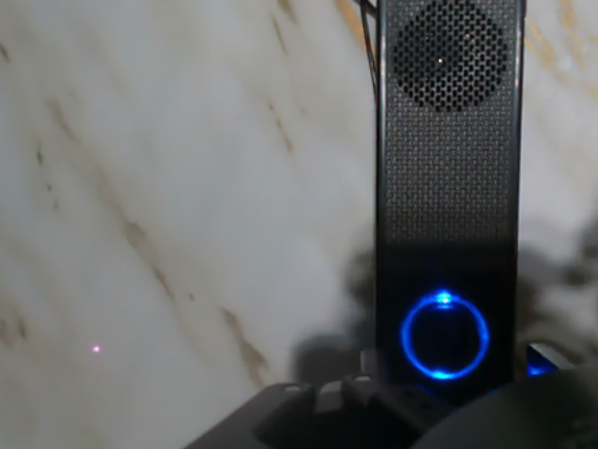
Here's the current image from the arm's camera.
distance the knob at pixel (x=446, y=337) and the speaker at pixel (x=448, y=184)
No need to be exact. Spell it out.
Sixty-five millimetres.

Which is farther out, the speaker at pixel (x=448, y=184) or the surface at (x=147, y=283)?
The surface at (x=147, y=283).

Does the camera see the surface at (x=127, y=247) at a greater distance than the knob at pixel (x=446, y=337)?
Yes.

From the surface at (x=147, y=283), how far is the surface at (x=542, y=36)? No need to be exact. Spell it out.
Two hundred thirty-nine millimetres.

